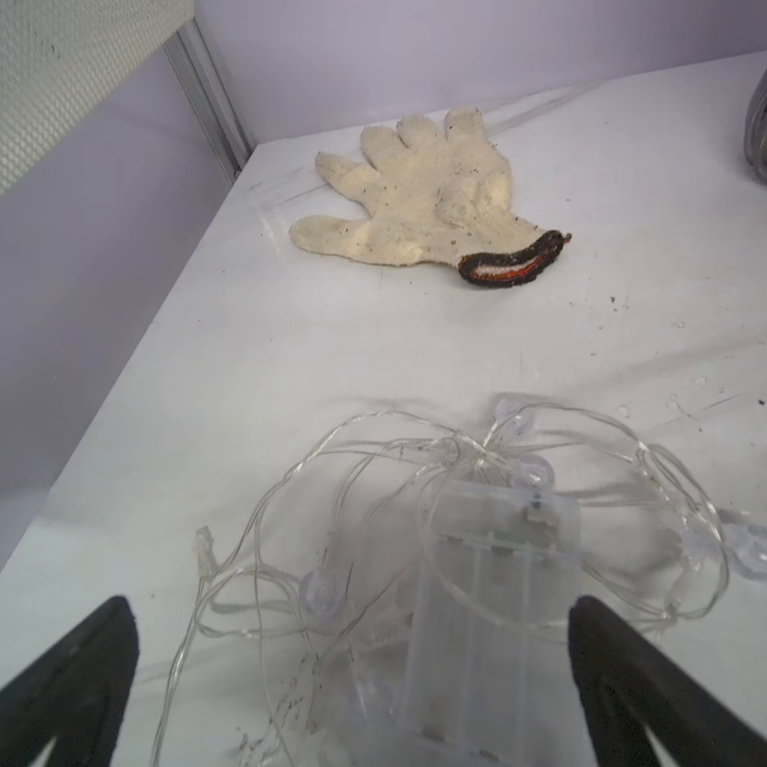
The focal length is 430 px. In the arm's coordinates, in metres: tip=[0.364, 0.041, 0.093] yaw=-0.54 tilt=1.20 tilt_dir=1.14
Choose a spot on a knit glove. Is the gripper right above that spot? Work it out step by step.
Knit glove: at (418, 199)
Where the gripper would land: (419, 677)
Error right in the picture ~ 0.028 m
Error up in the picture ~ 0.256 m
Picture right, in the arm's axes = (cos(yaw), sin(yaw)) = (cos(-0.54), sin(-0.54)) = (0.858, -0.514)
Picture up, in the arm's axes = (-sin(yaw), cos(yaw)) = (0.514, 0.858)
Move = error right * picture right + error up * picture up = 0.028 * (0.858, -0.514) + 0.256 * (0.514, 0.858) = (0.156, 0.205) m
New position = tip + move = (0.364, 0.041) + (0.156, 0.205) = (0.520, 0.246) m
Length of the move = sqrt(0.156**2 + 0.205**2) = 0.258 m
Lined up (within 0.02 m)? 0.258 >= 0.02, so no
